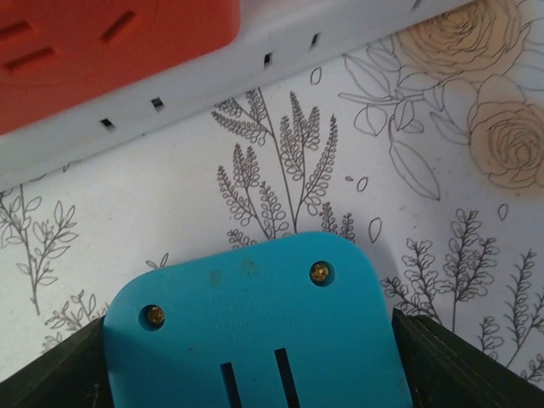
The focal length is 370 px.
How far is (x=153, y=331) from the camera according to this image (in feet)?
0.263

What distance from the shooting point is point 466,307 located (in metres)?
0.102

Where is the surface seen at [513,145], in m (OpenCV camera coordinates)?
(0.069, -0.017, 0.109)

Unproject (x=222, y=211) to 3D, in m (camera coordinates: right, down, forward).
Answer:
(-0.014, 0.002, 0.102)

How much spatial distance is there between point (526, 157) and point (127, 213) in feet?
0.376

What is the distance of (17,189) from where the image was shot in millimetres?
100

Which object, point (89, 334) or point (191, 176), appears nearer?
point (89, 334)

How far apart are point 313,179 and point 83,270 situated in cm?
6.8

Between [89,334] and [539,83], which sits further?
[539,83]

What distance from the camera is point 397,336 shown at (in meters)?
0.091

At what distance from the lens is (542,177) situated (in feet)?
0.356

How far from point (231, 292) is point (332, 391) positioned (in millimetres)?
31

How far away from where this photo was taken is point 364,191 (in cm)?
10.5

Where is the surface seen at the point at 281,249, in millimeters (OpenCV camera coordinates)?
(2, 10, 85)

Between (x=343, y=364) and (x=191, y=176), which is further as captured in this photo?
(x=191, y=176)

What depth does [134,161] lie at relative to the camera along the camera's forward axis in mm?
103

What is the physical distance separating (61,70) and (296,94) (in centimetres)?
6.4

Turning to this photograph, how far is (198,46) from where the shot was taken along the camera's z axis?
0.071 metres

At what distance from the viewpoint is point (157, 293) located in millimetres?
82

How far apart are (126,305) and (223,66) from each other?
0.058 m
